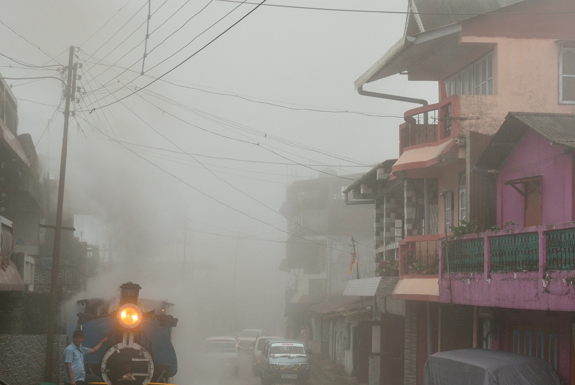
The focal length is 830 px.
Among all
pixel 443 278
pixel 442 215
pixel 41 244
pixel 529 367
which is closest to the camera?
pixel 529 367

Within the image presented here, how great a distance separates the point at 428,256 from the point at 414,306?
4.35 m

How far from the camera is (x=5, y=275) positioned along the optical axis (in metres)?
22.5

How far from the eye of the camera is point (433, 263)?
72.1ft

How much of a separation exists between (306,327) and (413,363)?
28.1m

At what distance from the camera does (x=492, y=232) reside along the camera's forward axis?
1761 cm

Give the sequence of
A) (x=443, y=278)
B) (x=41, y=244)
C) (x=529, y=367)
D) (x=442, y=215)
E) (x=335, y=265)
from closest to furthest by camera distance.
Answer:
(x=529, y=367) → (x=443, y=278) → (x=442, y=215) → (x=41, y=244) → (x=335, y=265)

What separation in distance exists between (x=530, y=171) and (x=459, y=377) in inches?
195

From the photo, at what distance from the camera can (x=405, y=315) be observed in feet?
87.4

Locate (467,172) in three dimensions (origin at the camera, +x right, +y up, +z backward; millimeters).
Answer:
(4303, 483, -19884)

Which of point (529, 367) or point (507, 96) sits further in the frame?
point (507, 96)

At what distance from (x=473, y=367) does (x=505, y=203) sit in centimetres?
535

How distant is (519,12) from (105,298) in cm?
1307

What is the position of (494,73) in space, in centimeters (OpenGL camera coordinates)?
(527, 303, -2115)

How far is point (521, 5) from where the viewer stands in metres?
20.9

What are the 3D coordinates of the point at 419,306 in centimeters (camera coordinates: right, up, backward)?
(413, -356, -2598)

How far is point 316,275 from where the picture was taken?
56.7 m

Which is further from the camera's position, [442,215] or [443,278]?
[442,215]

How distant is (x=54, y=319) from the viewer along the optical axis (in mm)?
23331

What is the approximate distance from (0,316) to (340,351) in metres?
21.5

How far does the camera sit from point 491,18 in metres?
21.0

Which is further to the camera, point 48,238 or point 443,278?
point 48,238

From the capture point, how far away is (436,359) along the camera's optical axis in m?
18.0
